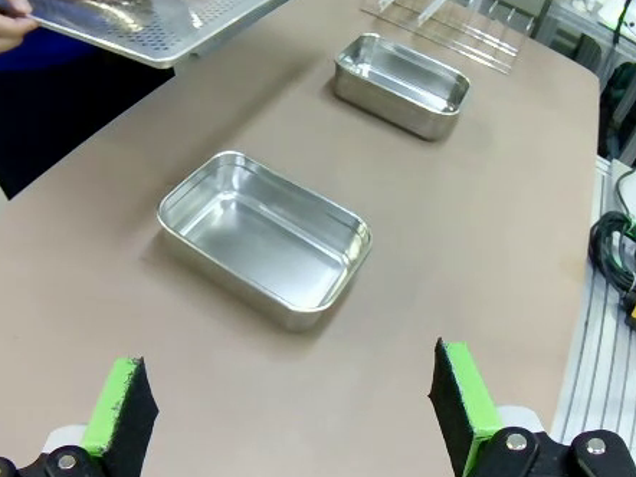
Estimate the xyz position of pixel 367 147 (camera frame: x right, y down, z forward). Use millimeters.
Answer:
(64, -115, 655)

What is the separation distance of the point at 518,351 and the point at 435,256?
138mm

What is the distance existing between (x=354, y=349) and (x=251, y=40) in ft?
1.72

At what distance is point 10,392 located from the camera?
374mm

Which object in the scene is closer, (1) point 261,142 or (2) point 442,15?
(1) point 261,142

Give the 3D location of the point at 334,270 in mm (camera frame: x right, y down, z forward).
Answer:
(17, 33, 523)

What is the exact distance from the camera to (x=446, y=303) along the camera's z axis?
52.6 centimetres

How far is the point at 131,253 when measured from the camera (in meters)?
0.49

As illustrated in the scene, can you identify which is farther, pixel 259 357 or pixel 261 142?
pixel 261 142

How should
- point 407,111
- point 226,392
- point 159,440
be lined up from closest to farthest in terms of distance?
point 159,440
point 226,392
point 407,111

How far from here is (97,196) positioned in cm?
52.0

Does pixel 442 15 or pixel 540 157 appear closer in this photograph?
pixel 540 157

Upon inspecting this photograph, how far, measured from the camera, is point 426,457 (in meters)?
0.42

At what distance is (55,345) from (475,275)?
1.417 feet

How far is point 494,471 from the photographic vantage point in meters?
0.09

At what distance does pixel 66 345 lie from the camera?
413 millimetres

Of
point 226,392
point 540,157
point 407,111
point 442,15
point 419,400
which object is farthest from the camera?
point 442,15

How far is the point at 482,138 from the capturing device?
72.3 cm

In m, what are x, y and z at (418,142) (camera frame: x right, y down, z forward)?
(0.135, -0.127, 0.684)

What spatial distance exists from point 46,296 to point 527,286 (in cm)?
50.5

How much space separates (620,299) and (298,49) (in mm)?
666

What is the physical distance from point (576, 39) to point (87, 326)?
299.3 centimetres

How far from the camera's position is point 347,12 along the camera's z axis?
0.89m
